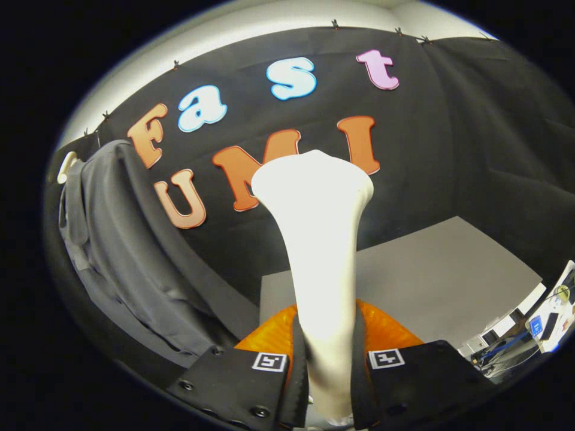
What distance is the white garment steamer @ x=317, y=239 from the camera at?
4.5 inches

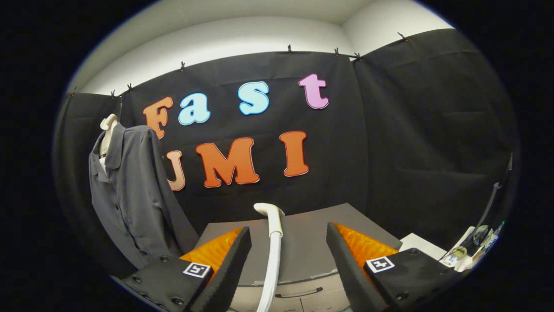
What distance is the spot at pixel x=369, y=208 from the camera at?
44.2 inches

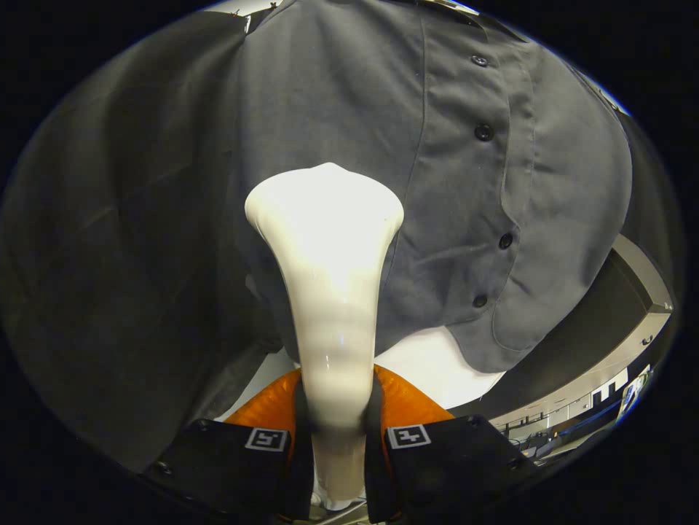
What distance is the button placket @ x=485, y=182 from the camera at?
7.7 inches

